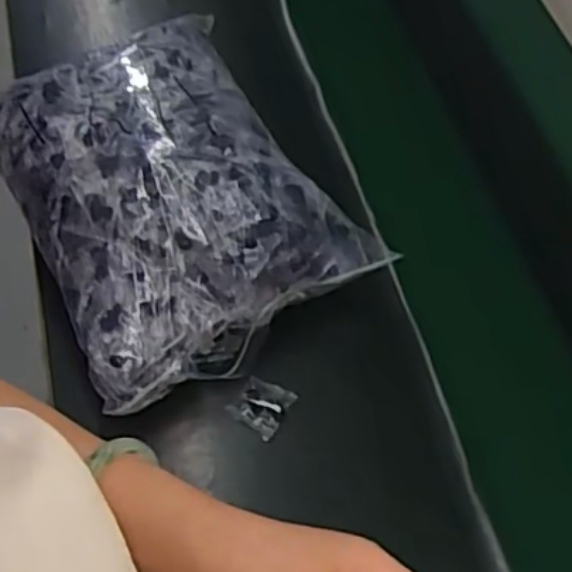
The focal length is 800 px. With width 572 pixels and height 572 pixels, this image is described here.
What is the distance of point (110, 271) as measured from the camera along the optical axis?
75.0 cm

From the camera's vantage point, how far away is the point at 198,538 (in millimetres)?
356

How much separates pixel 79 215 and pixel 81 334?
115mm

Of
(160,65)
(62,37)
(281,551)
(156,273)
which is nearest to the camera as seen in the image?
(281,551)

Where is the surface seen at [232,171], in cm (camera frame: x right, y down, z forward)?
(-5.2, -11.0, 77.7)

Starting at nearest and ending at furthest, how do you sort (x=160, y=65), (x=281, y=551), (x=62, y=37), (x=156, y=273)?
(x=281, y=551) → (x=156, y=273) → (x=160, y=65) → (x=62, y=37)

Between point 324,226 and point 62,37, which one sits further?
point 62,37

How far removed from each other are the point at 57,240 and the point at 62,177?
2.52 inches

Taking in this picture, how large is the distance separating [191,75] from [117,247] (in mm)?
216

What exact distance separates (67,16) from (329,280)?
0.606 meters

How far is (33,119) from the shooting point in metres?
0.835

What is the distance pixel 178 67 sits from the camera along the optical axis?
855mm

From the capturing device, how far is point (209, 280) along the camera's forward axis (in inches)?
30.35

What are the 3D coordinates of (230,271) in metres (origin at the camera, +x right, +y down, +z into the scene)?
(-0.053, -0.014, 0.771)

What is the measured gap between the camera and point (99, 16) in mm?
1111

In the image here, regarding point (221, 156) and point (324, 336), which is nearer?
point (221, 156)

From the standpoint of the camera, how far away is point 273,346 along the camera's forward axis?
903mm

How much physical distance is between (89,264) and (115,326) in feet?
0.230

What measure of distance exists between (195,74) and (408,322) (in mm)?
349

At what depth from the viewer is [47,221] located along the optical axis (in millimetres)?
791

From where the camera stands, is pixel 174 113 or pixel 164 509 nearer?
pixel 164 509

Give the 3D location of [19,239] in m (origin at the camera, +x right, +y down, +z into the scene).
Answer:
(-0.344, -0.060, 1.027)

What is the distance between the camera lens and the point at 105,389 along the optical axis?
748mm
